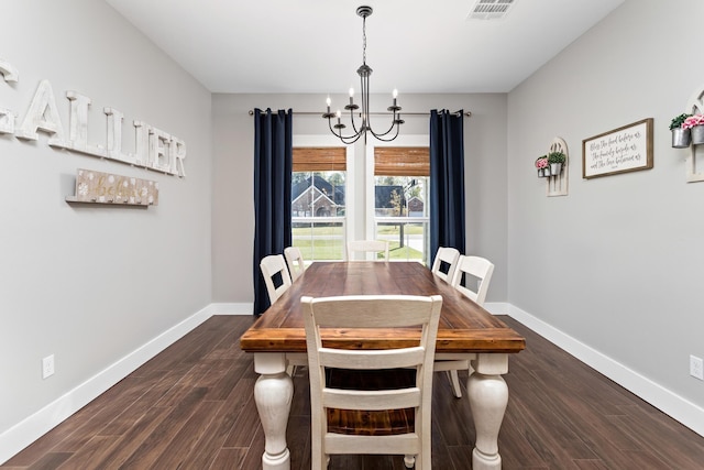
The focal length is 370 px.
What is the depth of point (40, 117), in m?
2.041
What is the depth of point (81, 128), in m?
2.305
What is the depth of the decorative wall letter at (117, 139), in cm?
265.8
